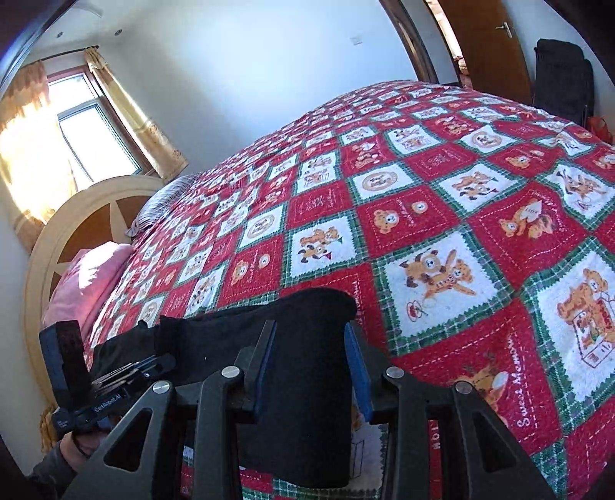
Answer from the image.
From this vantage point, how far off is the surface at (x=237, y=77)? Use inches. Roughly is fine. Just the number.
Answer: 65
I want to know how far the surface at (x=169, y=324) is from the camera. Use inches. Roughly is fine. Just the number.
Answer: 9
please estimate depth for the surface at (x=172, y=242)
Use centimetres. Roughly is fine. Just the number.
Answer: 62
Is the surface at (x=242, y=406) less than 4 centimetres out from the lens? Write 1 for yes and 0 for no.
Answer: 0
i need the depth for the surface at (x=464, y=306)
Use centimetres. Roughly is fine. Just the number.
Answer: 13
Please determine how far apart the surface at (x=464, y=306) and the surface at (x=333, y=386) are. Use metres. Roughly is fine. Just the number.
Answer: 0.10
